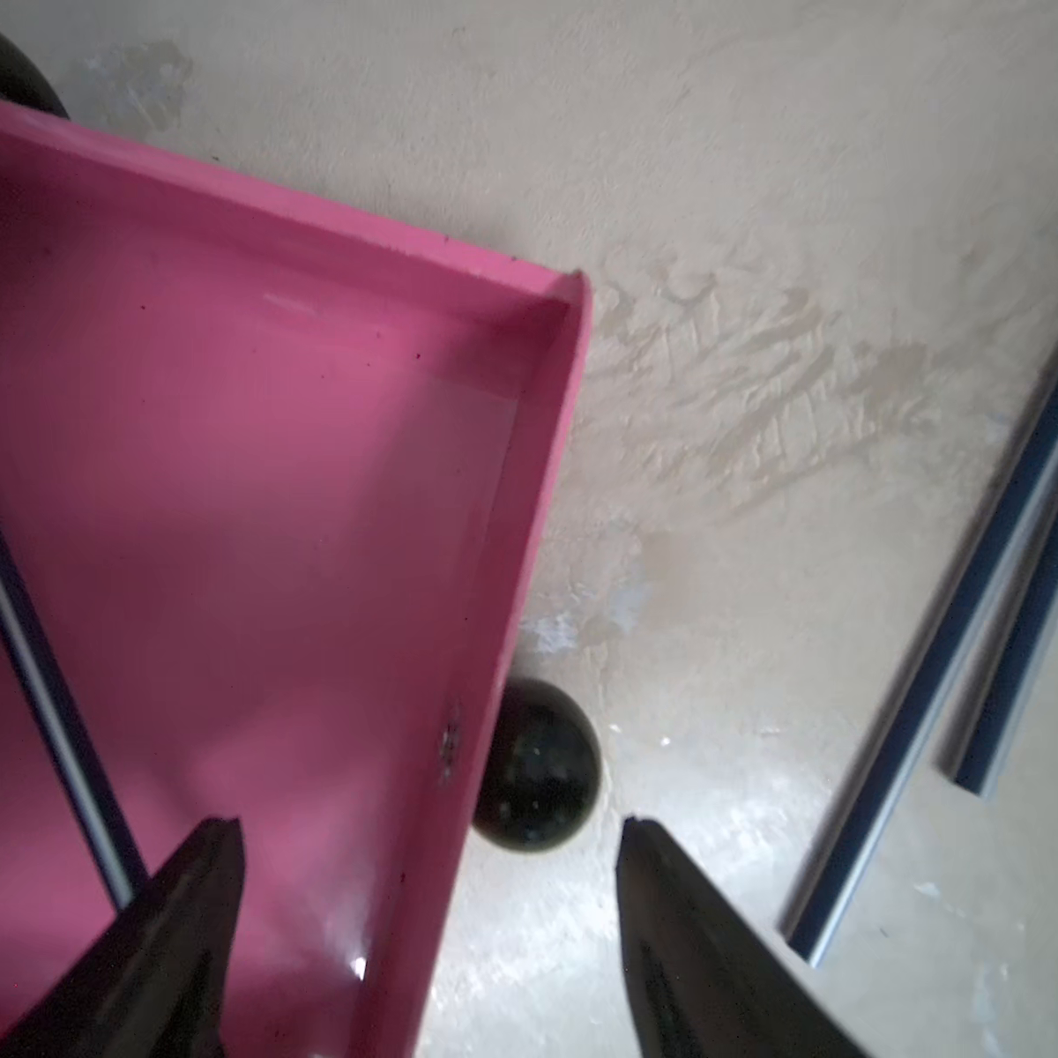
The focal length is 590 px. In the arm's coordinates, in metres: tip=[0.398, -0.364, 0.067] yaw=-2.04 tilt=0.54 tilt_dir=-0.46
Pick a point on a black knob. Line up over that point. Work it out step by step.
Black knob: pixel (537, 771)
Where the gripper would land: (444, 827)
Offset right in the image ≈ 0.018 m
Offset up in the image ≈ 0.007 m
Image right, in the arm's axes = (cos(yaw), sin(yaw)) = (cos(-2.04), sin(-2.04)) = (-0.452, -0.892)
Image up, in the arm's axes = (-sin(yaw), cos(yaw)) = (0.892, -0.452)
Move = offset right × image right + offset up × image up = 0.018 × (-0.452, -0.892) + 0.007 × (0.892, -0.452) = (-0.002, -0.019) m
Target = tip + move = (0.398, -0.364) + (-0.002, -0.019) = (0.396, -0.383) m
Length of the move = √((-0.002)² + (-0.019)²) = 0.019 m
Lined up already (within 0.02 m)? 0.019 < 0.02, so yes
